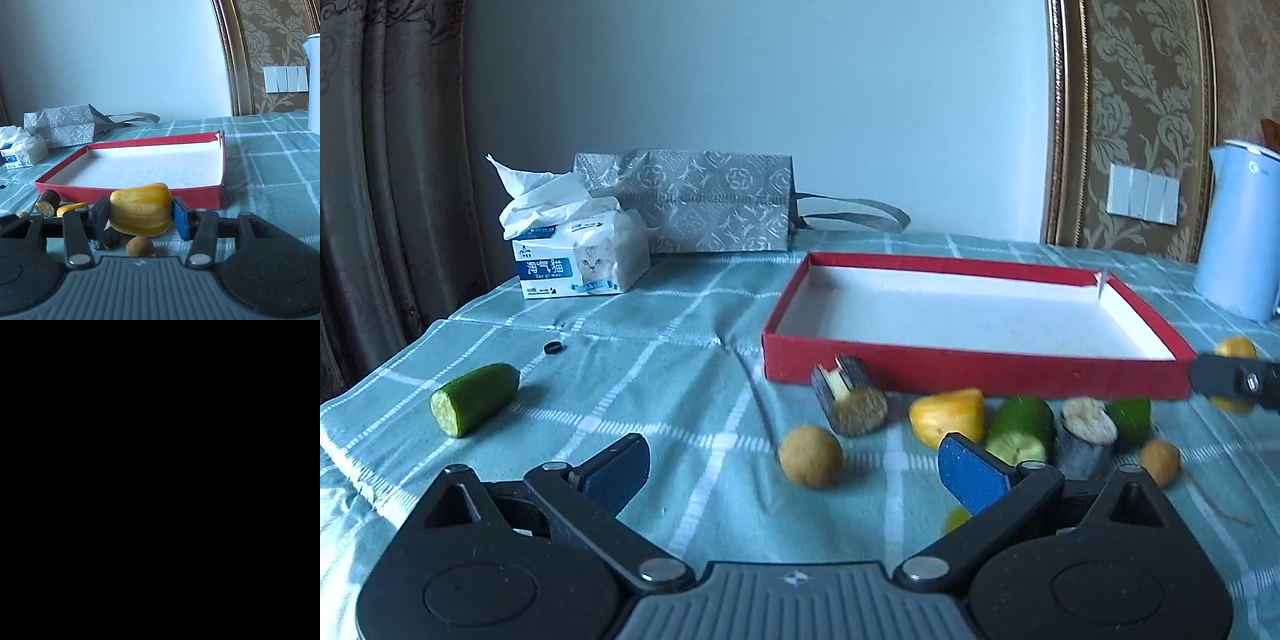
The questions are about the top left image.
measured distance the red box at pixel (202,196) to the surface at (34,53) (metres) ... 1.082
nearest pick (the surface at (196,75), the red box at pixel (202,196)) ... red box at pixel (202,196)
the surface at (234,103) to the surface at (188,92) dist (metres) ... 0.196
